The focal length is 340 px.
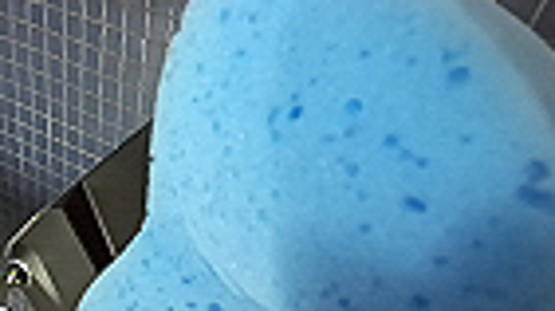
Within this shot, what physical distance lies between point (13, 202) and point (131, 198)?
78.5 cm

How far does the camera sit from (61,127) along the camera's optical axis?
2.673ft

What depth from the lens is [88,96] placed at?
2.460 ft

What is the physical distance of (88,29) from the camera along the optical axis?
0.69m

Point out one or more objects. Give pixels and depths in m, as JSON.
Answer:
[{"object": "floor", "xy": [61, 72], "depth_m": 0.750}]

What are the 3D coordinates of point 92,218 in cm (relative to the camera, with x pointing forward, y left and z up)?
(51.4, 28.8, -9.8)

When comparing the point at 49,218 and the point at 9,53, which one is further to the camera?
the point at 9,53

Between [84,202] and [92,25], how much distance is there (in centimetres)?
38.6

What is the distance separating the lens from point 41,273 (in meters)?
0.55

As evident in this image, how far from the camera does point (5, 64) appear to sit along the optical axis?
31.33 inches

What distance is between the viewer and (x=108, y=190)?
1.655ft

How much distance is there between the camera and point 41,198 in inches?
36.98

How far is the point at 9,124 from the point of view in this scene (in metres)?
0.87

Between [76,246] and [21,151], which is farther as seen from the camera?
[21,151]

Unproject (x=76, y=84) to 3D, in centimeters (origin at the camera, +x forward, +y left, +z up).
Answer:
(74.9, 45.4, 16.0)

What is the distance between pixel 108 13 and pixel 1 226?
2.841 feet

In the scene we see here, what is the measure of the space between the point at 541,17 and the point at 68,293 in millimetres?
784
